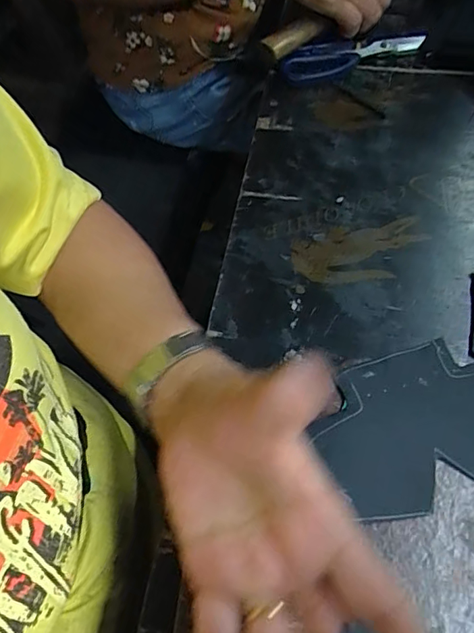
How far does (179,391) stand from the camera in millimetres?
238

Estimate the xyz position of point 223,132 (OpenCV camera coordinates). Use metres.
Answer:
(-0.020, -0.268, 0.684)

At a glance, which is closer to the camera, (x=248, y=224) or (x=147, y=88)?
(x=248, y=224)

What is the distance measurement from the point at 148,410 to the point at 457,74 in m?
0.426

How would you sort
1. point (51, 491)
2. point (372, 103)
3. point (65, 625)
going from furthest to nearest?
point (372, 103) > point (65, 625) > point (51, 491)

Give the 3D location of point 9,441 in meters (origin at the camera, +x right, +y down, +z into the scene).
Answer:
(-0.101, 0.056, 0.209)

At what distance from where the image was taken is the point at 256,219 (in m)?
0.386

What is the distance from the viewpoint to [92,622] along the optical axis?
27.2 centimetres

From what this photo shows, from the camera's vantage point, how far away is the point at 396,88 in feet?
1.463

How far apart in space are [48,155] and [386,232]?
25.1 centimetres

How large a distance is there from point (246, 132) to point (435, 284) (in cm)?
40.9

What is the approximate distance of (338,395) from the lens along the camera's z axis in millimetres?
286

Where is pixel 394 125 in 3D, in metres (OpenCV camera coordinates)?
(0.141, -0.170, 0.419)

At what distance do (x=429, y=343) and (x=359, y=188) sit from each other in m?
0.157

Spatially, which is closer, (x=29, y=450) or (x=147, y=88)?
(x=29, y=450)

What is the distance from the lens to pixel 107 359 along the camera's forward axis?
10.89 inches

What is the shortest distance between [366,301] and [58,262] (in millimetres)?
215

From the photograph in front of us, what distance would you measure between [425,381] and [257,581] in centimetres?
16.1

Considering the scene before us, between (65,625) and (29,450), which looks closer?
(29,450)

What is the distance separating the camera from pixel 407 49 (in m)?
0.457

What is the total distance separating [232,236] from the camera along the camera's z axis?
14.95 inches

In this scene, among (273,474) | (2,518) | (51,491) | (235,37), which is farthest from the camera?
(235,37)

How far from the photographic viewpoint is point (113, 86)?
2.384ft
